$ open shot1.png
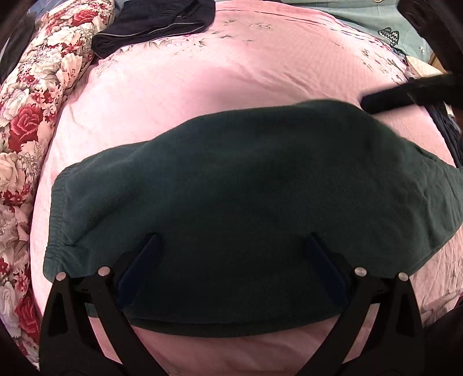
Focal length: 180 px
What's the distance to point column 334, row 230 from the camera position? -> About 4.0 in.
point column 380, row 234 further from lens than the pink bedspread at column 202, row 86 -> No.
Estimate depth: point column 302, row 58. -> About 8.1 in.
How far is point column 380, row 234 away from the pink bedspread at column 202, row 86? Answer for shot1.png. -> Looks like 8.8 in.
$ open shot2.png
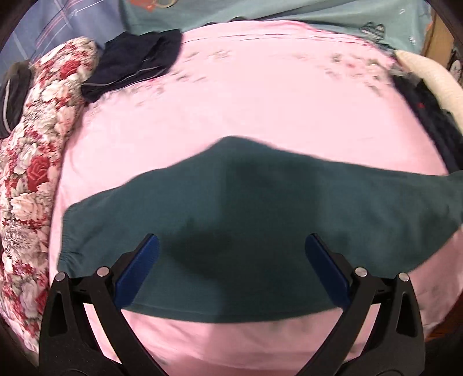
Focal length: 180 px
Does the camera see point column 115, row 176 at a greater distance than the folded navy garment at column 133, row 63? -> No.
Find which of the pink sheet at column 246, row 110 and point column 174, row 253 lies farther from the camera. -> The pink sheet at column 246, row 110 sits farther back.
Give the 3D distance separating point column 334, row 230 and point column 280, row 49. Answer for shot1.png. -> Somewhere around 10.5 in.
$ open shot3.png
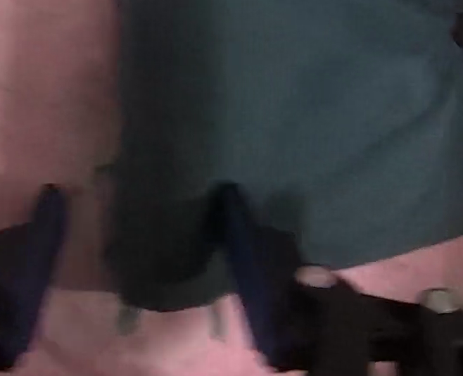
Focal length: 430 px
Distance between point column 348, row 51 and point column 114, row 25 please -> Somewhere around 3.9 in.
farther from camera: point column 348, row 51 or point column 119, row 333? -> Point column 348, row 51, I'd say.
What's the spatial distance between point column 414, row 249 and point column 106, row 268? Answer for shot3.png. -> 5.8 in
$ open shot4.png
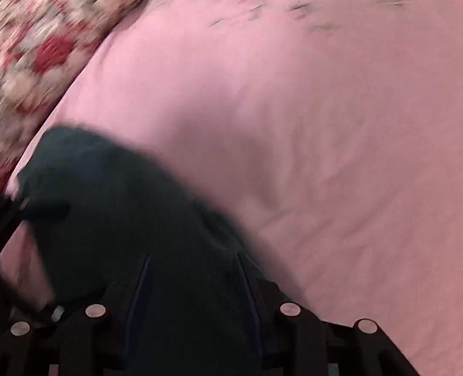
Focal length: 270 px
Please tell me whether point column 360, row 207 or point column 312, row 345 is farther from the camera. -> Probably point column 360, row 207.
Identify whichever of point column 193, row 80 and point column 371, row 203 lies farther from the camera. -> Looks like point column 193, row 80.
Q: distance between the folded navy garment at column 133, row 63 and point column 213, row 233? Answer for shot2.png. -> 15.7 in or so.
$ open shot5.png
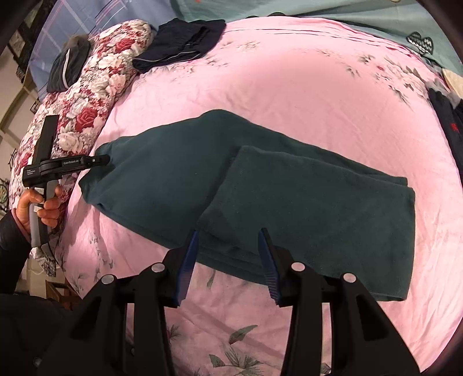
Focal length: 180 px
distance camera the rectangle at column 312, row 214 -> 6.3 in.
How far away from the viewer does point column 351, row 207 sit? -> Approximately 6.0 in.
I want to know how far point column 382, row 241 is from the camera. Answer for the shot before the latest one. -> Somewhere near 6.4 in.
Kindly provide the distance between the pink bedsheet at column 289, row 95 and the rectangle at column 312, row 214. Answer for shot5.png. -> roughly 7.3 in
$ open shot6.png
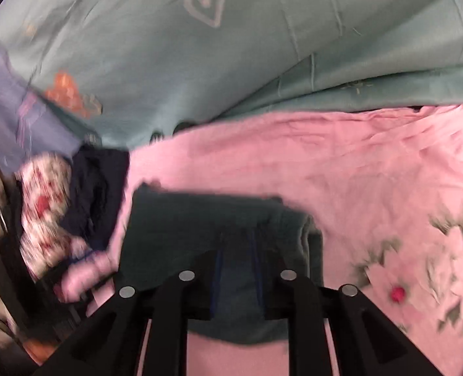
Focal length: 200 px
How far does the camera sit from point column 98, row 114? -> 12.3 in.
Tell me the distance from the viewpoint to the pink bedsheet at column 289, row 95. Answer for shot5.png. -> Close to 9.3 in.
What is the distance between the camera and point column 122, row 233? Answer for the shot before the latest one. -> Point column 122, row 233 sits about 8.5 in away.
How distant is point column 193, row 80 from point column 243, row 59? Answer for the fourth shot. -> About 2.4 in, straight-line.
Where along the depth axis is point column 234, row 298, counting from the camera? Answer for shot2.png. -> The camera is 5.6 in from point column 234, row 298.
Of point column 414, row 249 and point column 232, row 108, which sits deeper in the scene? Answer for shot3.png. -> Point column 414, row 249 is the farther one.
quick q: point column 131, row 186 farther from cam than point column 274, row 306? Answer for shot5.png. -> Yes.
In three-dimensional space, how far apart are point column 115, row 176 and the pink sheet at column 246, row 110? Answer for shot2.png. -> 8.4 in
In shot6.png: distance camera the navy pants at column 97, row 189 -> Maybe 13.1 in.
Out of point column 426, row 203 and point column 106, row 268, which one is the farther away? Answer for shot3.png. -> Point column 426, row 203, I'd say.
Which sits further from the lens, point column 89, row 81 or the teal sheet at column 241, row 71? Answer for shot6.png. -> Point column 89, row 81.
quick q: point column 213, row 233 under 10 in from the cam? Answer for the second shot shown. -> Yes.
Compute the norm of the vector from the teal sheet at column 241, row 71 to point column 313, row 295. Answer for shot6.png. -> Just about 8.1 in.
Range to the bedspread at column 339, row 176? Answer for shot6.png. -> I'd estimate 6.9 in.
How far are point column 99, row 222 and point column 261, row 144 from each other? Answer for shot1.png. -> Looks like 4.8 in.
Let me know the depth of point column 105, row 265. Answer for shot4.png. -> Maybe 7.4 in.
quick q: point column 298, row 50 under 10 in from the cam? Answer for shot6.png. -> Yes.
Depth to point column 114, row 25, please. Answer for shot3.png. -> It's about 5.4 in away.
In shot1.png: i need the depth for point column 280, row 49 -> Roughly 8.4 in.
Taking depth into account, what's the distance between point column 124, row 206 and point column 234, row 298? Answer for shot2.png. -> They're about 6.3 in apart.
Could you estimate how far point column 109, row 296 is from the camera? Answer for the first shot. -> Roughly 1.8 in from the viewpoint.
